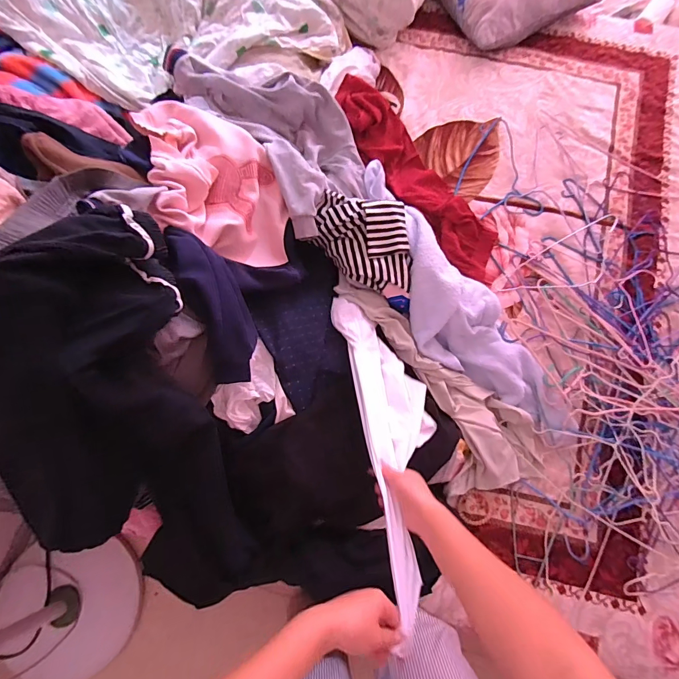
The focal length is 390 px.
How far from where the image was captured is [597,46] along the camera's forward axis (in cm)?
121.7

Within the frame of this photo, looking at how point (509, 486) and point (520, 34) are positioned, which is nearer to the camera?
point (509, 486)

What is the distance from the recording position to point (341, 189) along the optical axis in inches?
36.49

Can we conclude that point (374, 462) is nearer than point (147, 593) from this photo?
Yes

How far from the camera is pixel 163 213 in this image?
677 millimetres

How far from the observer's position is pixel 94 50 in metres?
1.05

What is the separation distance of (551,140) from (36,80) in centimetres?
134.6

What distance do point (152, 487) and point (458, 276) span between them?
718mm

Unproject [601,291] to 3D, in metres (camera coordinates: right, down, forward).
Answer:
(0.650, -0.117, 0.959)

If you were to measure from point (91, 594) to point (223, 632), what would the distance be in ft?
1.34

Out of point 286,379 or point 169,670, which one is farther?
point 169,670

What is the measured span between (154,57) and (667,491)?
1.61m

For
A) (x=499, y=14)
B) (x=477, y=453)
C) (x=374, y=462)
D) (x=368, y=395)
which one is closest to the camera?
(x=374, y=462)

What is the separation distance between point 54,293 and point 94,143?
0.65 meters

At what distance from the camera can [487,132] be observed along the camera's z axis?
43.16 inches

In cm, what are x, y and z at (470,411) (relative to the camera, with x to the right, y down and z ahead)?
(28.2, 15.5, 84.3)

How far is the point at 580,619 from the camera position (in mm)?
772

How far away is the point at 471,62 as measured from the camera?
1188mm

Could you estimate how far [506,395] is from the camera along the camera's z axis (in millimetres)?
864

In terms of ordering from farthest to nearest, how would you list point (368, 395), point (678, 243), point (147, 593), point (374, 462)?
1. point (147, 593)
2. point (678, 243)
3. point (368, 395)
4. point (374, 462)

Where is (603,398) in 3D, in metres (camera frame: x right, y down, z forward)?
(0.580, 0.129, 0.852)

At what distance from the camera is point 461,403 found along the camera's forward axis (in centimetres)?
84.9

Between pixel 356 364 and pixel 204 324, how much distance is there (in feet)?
0.93
